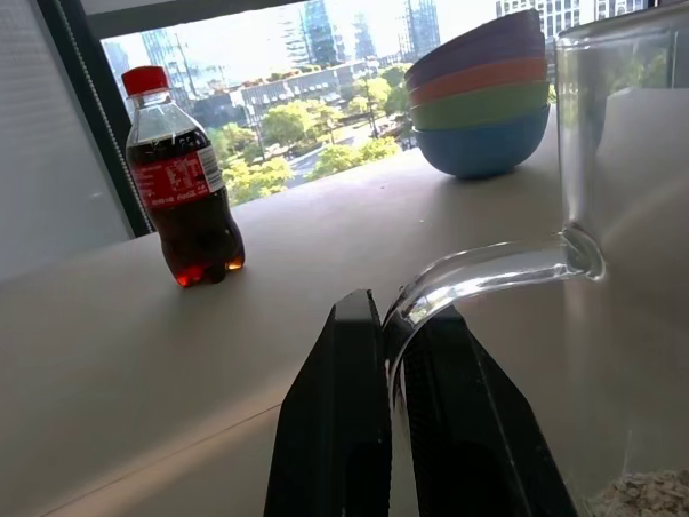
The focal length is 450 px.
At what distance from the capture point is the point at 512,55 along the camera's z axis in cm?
38.3

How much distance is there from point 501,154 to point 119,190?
54.6 cm

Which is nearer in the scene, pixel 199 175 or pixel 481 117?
pixel 199 175

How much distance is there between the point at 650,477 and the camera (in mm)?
119

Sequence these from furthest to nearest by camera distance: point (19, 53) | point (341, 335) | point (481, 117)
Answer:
point (19, 53), point (481, 117), point (341, 335)

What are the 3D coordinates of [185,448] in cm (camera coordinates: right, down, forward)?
(-6.3, 7.6, 17.7)

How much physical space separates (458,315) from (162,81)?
302 mm

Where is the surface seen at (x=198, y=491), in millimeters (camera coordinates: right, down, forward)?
(-51, 82, 156)

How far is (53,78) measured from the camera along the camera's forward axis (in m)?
0.604

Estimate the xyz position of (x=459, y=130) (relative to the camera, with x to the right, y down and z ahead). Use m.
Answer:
(0.103, -0.114, 0.405)

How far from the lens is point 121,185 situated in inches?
26.33

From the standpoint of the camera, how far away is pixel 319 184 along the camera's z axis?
1.857 ft

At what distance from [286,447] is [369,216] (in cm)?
34.4

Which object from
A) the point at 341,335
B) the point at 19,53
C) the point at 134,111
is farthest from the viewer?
the point at 19,53

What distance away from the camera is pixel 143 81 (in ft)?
0.985

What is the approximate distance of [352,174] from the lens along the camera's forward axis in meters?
0.578

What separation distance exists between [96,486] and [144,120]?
0.747 ft

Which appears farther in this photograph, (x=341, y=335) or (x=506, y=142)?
(x=506, y=142)

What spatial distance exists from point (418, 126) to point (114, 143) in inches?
17.96

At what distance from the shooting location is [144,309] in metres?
0.317

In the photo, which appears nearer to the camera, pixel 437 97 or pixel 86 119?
pixel 437 97

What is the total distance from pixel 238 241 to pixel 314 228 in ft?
0.260

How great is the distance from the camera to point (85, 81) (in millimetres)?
595
